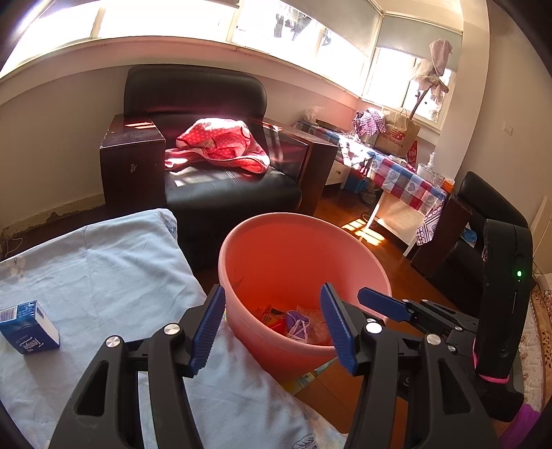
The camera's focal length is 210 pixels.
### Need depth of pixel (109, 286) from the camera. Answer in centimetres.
19.5

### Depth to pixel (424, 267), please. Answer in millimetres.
1143

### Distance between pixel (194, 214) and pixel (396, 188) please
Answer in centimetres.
121.5

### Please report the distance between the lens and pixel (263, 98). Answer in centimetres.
106.6

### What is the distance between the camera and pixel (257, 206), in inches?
30.0

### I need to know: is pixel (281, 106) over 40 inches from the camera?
yes

